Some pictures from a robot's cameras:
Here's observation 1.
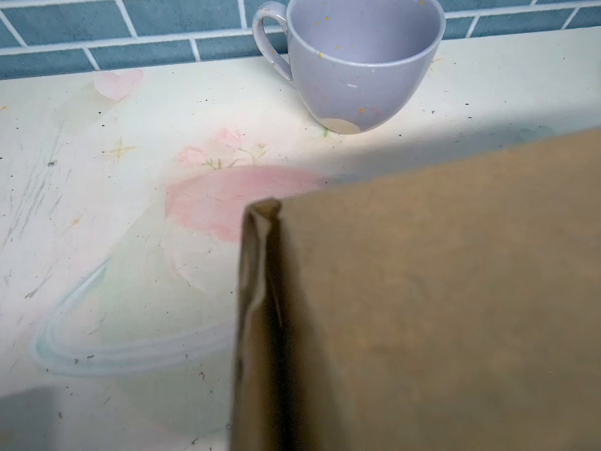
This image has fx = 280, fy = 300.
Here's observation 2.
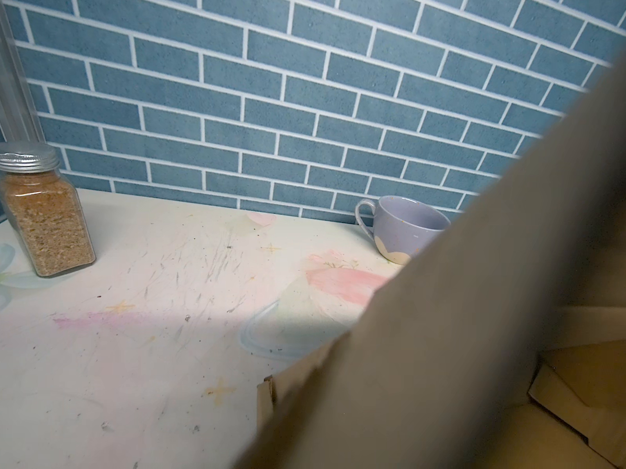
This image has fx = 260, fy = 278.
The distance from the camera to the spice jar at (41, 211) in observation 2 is 25 cm.
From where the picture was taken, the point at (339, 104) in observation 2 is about 47 cm away.
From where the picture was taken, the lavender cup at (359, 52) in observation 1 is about 29 cm away.
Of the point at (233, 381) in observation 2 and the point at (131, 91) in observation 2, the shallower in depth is the point at (233, 381) in observation 2.
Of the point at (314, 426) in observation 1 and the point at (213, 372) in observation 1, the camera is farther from the point at (213, 372) in observation 1.
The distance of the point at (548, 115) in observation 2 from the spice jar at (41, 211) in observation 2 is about 78 cm.
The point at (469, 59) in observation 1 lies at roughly 34 cm from the camera.
